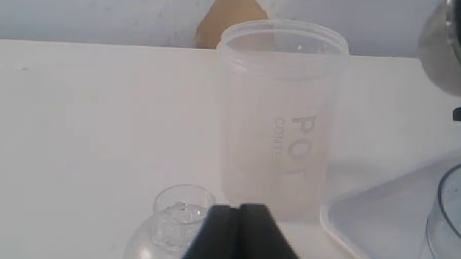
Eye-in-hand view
Input: Find the left/right offset of the frosted cup at x=283, y=67 relative to the tips of the gripper. Measure in centimetres. A rough figure will do.
Output: right: 4
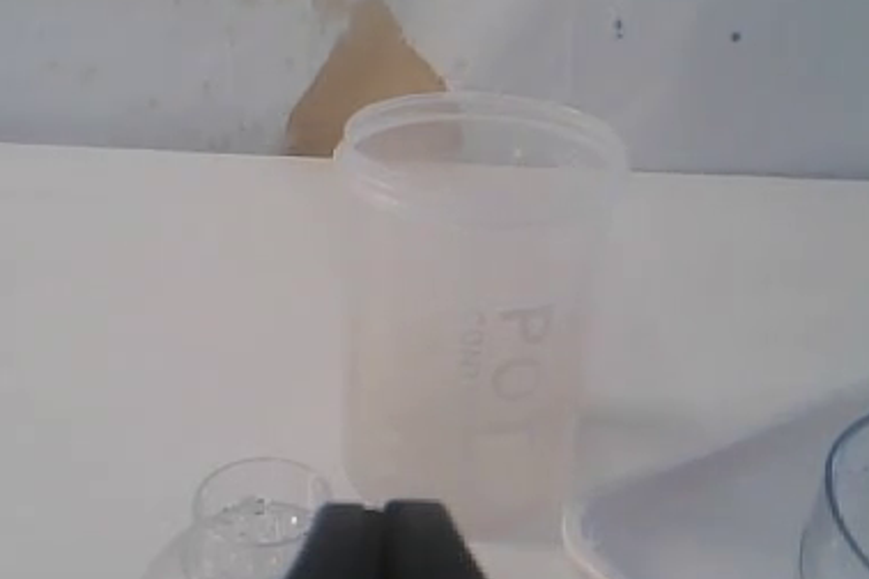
Input: Find the left/right offset of the frosted cup at x=481, y=194 relative to the tips of the gripper. Measure in centimetres. A rough figure will do.
Output: right: 4
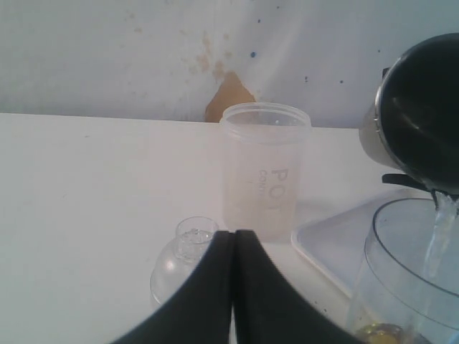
Input: Find the left/right offset of the frosted cup at x=265, y=135 relative to the tips of the gripper. Measure in centimetres. A rough figure will do.
Output: right: 4
